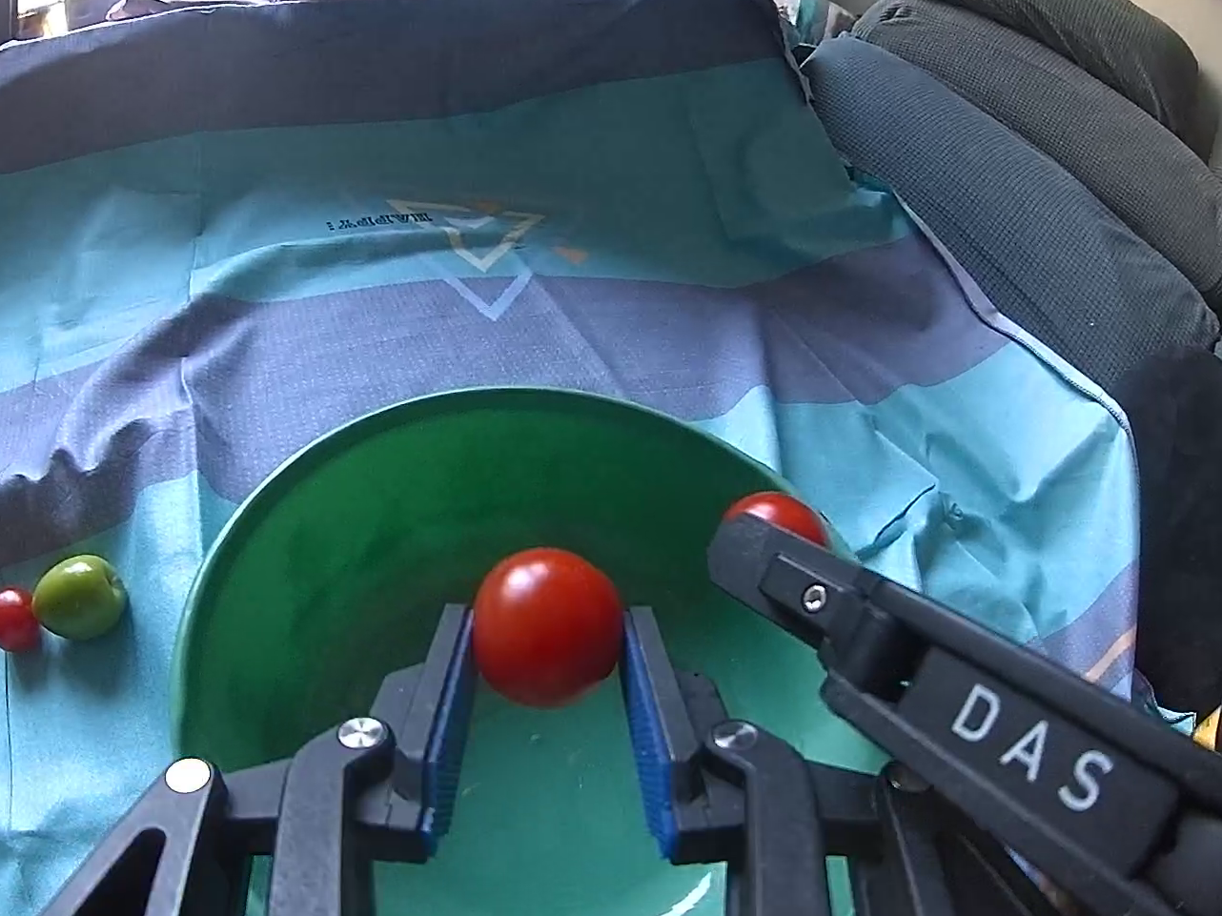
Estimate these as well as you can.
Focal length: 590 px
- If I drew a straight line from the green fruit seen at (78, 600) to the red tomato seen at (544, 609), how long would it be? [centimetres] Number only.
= 19.0
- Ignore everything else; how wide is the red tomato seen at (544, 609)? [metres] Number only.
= 0.029
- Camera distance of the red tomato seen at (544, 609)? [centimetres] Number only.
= 10.5
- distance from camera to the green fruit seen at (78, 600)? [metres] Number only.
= 0.164
